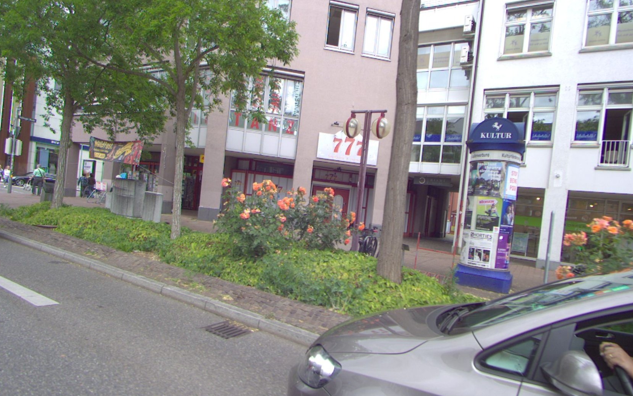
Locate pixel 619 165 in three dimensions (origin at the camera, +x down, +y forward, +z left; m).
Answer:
(-1.13, 13.29, -10.89)

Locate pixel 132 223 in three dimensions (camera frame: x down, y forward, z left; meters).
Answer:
(0.61, 9.45, 4.58)

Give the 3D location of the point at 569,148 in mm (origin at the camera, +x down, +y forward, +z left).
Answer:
(-1804, 13976, -9518)

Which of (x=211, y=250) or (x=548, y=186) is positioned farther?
(x=548, y=186)

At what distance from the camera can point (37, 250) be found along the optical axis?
25.7ft

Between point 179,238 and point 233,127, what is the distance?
9.89m

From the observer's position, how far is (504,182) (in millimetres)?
9194

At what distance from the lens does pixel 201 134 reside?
18.1m

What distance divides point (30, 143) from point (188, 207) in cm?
3008

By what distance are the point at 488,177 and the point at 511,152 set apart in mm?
785

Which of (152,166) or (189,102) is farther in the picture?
(152,166)

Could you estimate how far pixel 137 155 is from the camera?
986 cm

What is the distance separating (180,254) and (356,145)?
12.8 m

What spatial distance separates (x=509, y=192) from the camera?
9238 mm

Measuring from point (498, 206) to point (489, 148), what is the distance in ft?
4.59

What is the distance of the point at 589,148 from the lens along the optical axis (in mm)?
13704

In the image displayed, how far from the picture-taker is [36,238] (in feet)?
28.1

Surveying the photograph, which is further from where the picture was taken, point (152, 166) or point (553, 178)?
point (152, 166)

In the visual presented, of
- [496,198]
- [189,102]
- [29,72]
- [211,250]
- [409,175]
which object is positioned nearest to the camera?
[409,175]

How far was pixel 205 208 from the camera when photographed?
1737 cm

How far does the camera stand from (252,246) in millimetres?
6454

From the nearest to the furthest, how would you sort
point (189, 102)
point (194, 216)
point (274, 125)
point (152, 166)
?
point (189, 102), point (274, 125), point (194, 216), point (152, 166)

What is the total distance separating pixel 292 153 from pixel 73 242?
442 inches
